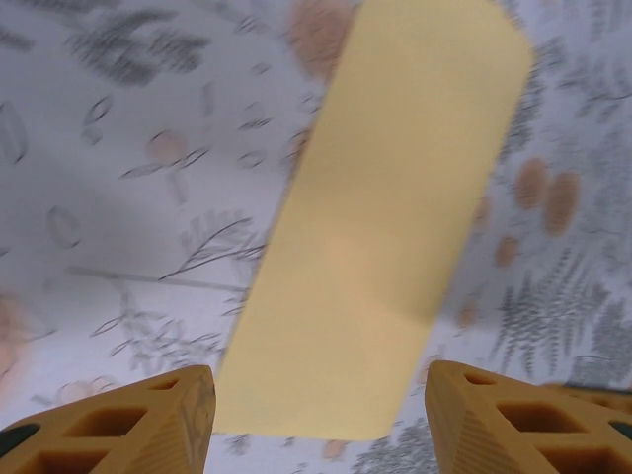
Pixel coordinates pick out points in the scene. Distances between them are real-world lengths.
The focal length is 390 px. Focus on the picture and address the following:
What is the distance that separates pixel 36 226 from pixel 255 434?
109 mm

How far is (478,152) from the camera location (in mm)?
182

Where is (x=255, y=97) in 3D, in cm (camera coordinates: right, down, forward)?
(-1.7, -4.3, 11.9)

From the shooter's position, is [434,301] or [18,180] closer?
[18,180]

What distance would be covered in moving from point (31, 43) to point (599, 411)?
13.8 centimetres

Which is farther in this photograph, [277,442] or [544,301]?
[544,301]

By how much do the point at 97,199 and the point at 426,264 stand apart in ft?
0.452

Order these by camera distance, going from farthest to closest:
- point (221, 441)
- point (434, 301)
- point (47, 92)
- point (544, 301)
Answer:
point (544, 301), point (434, 301), point (221, 441), point (47, 92)

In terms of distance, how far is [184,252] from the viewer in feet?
0.393

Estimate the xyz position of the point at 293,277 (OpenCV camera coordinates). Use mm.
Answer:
(-7, 15, 144)

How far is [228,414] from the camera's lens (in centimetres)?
14.3

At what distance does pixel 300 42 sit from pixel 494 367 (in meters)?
0.222

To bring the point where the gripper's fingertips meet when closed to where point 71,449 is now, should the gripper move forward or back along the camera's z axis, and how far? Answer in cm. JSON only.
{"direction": "back", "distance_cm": 3.5}

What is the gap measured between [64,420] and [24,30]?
0.277 feet

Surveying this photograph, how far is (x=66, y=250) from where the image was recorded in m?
0.103

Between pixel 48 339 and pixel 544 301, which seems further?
pixel 544 301

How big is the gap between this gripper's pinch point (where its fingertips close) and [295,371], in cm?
6.6

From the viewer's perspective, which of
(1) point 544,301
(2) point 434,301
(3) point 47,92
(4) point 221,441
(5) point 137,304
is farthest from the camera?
(1) point 544,301

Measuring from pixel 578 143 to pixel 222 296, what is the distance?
0.227 metres

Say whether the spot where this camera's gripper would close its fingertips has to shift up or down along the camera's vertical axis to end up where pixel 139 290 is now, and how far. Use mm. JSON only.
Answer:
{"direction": "up", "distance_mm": 19}

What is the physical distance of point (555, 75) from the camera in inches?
7.91

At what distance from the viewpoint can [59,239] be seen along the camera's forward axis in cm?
10.1

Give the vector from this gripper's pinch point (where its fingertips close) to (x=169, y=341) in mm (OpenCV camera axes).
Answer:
(-48, -2, 31)

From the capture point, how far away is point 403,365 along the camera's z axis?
0.192 metres

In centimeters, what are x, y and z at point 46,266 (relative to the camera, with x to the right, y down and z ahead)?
(-6.9, 0.8, 10.1)

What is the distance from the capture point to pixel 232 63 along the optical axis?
4.46 inches

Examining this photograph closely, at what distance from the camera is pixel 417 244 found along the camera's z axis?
0.576ft
